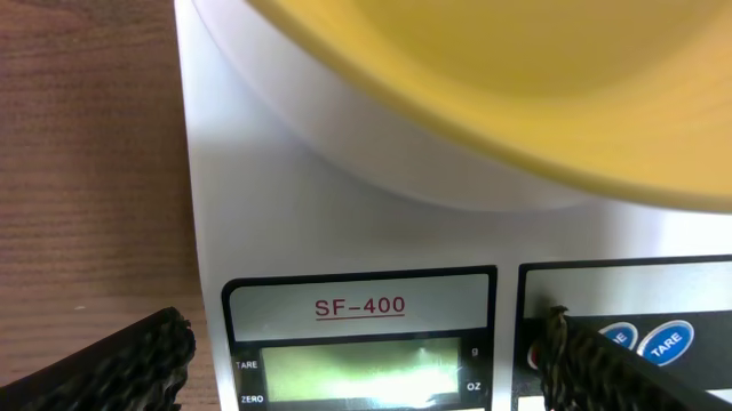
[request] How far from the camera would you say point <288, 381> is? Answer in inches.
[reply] Roughly 3.8 in.
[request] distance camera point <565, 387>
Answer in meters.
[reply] The camera is 0.088 m from point <565, 387>.
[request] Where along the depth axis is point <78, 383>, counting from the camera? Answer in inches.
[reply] About 2.5 in.
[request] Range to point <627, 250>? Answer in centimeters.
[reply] Looks like 9.1 cm.
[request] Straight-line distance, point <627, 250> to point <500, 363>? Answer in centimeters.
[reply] ~4.3 cm
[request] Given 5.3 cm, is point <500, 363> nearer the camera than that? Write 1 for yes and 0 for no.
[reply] 0
